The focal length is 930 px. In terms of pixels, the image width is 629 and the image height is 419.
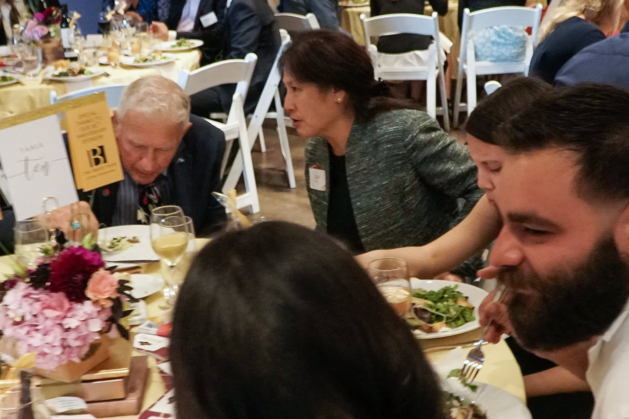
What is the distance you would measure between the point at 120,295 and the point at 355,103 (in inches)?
49.2

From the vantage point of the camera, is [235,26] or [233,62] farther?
[235,26]

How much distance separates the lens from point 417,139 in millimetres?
2707

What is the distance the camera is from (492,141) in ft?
7.73

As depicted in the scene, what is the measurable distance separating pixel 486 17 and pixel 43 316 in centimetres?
493

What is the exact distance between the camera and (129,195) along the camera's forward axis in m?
2.90

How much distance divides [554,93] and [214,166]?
168 cm

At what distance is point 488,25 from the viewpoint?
6137mm

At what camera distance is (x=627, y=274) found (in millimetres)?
1268

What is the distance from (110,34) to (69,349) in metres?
4.52

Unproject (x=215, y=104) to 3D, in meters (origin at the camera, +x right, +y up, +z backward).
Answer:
(-0.56, 0.59, -5.35)

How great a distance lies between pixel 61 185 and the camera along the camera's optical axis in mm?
2359

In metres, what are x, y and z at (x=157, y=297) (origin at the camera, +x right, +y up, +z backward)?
(-0.38, -0.21, -2.23)

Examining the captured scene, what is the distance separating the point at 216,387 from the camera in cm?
87

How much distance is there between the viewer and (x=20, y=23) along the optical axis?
6.39 metres

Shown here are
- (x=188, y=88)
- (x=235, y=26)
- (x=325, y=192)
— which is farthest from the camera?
(x=235, y=26)

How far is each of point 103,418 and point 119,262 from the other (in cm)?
80

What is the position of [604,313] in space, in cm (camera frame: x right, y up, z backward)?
(39, -14, -125)

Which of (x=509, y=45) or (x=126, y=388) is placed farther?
(x=509, y=45)

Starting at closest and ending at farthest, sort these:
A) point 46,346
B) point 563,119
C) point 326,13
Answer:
point 563,119
point 46,346
point 326,13

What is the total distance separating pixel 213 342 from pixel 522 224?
0.62 metres

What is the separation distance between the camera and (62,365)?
170 cm

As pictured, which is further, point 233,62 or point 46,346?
point 233,62
